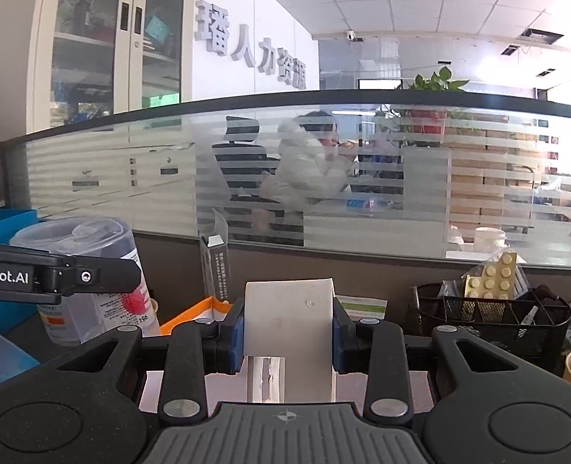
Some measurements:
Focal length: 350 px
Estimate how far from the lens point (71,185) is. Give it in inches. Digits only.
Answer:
26.0
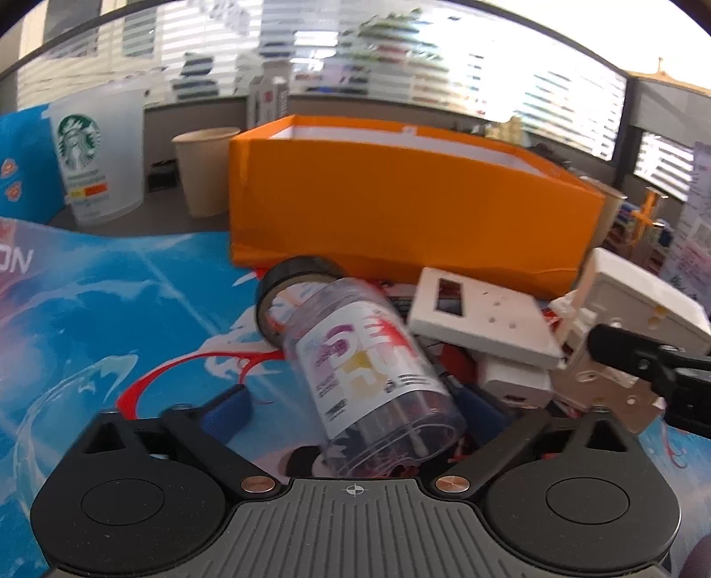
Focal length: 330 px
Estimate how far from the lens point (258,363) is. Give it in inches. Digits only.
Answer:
6.9
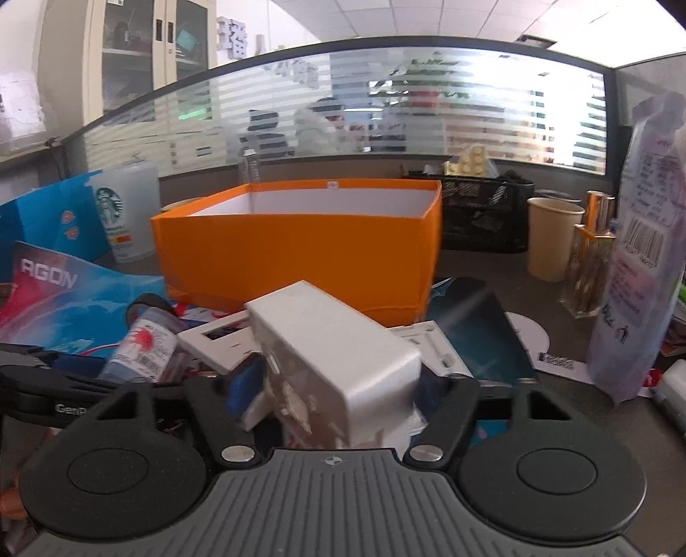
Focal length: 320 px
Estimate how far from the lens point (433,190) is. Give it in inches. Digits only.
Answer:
14.5
